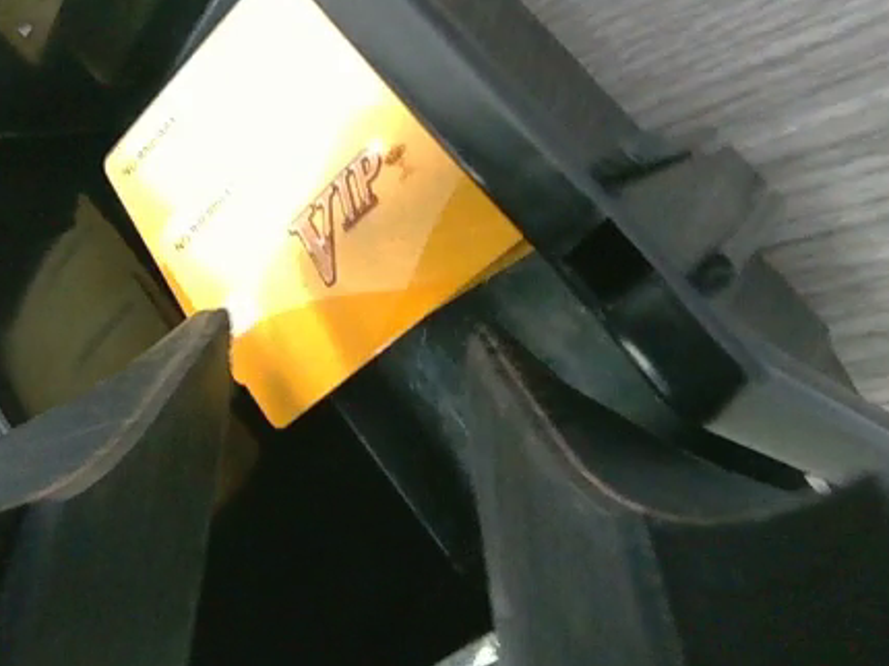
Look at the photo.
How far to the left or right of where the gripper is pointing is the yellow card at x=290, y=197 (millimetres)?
12 millimetres left.

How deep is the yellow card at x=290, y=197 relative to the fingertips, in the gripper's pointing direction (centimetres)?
3.2 centimetres.

